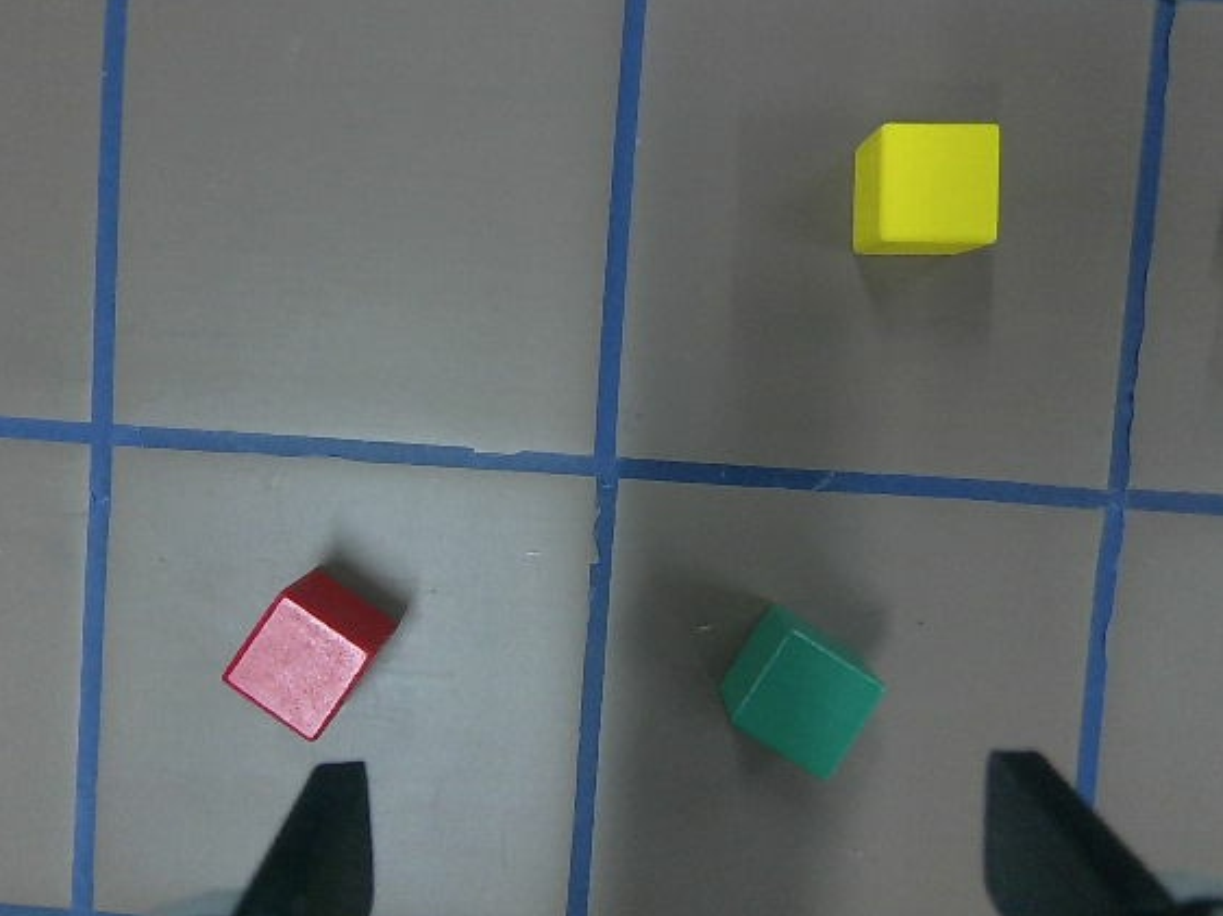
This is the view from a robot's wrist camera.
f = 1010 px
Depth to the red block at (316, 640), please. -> Approx. 42.9 centimeters.
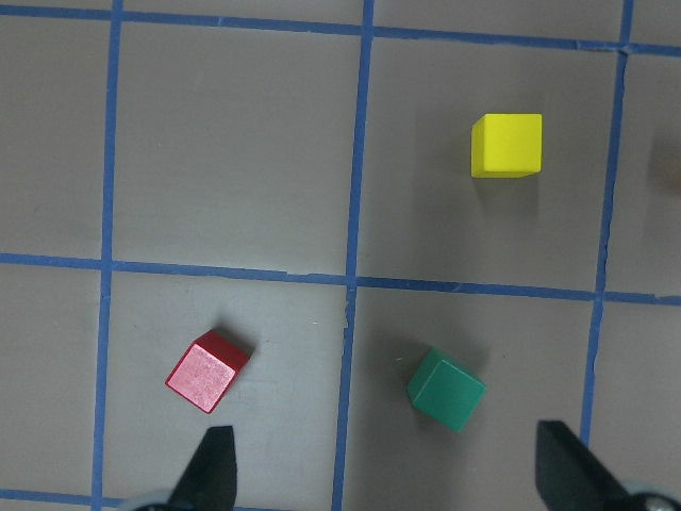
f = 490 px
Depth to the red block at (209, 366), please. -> Approx. 43.3 centimeters.
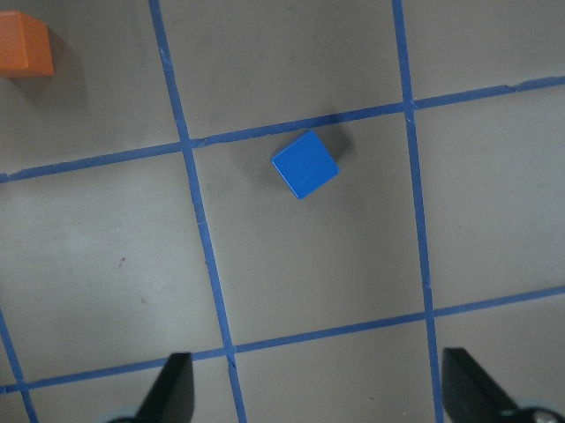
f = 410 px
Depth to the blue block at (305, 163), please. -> Approx. 39.0 centimeters.
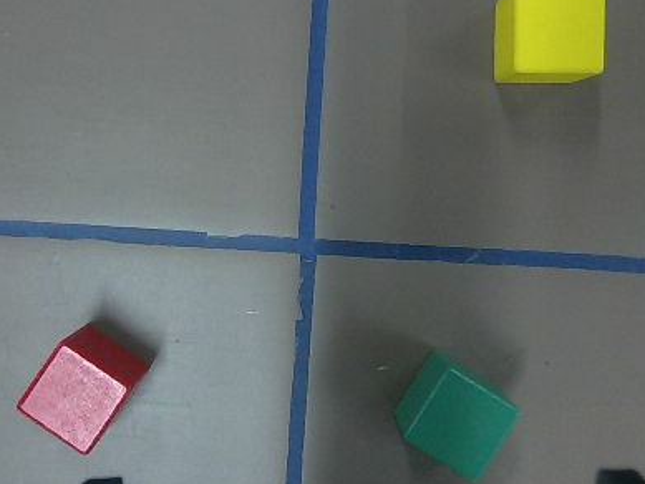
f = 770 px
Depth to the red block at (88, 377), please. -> Approx. 43.0 centimeters.
